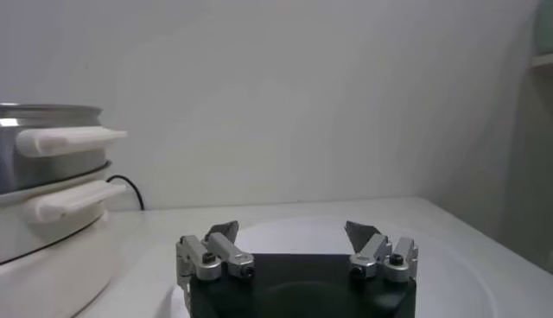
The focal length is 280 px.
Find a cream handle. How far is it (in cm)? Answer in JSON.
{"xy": [47, 142], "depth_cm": 23.8}
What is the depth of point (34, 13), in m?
0.59
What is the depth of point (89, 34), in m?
0.59
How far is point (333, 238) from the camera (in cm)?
44.5
